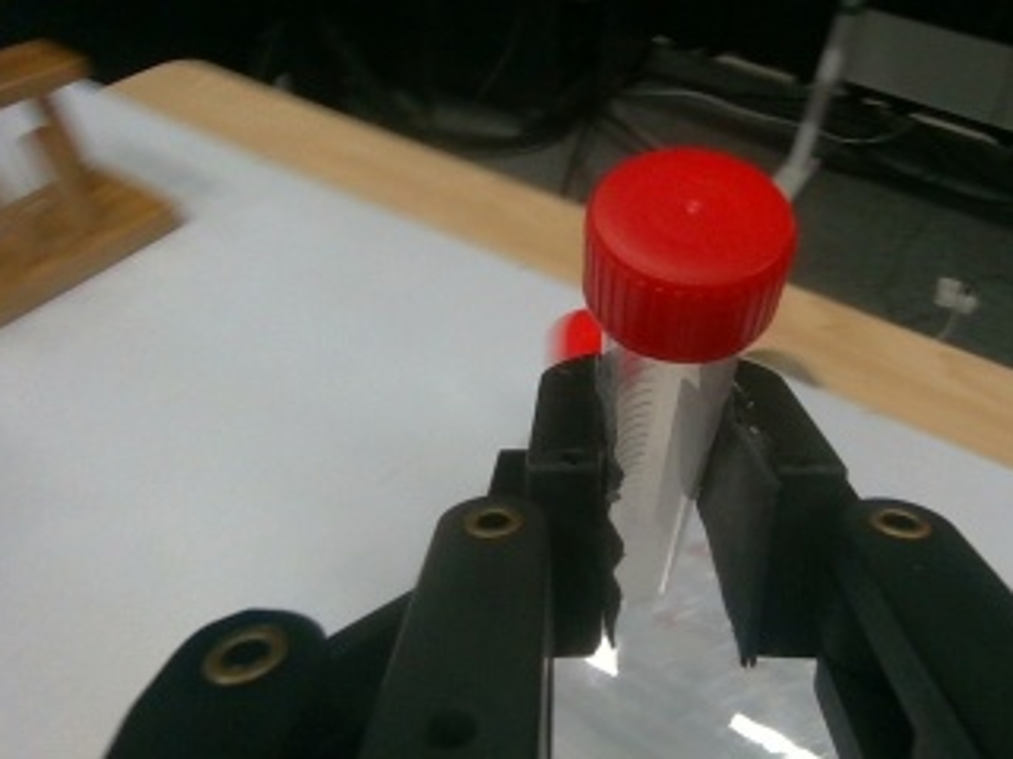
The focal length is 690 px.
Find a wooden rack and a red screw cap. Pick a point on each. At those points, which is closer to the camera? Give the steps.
Wooden rack: at (45, 238), depth ≈ 35.1 cm
Red screw cap: at (688, 222), depth ≈ 5.7 cm
Depths: 5.7 < 35.1
Closer to the camera: red screw cap
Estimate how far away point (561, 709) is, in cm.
23.4
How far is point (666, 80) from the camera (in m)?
1.940
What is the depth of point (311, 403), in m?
0.317
